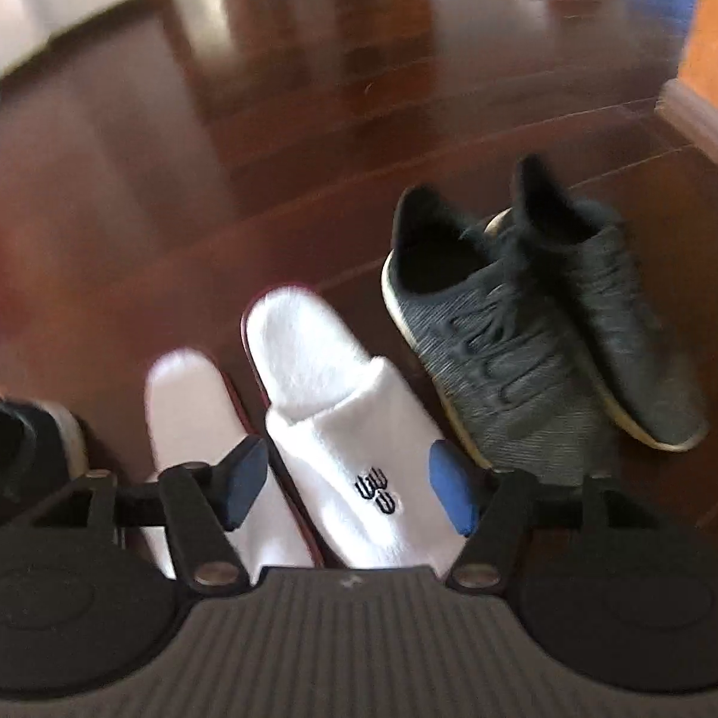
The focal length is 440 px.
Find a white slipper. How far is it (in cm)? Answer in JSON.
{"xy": [352, 434], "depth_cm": 25.5}
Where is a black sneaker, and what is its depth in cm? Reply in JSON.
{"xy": [462, 297], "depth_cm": 23.1}
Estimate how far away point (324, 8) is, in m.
0.747
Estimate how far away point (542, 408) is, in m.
0.230
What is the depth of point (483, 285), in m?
0.224
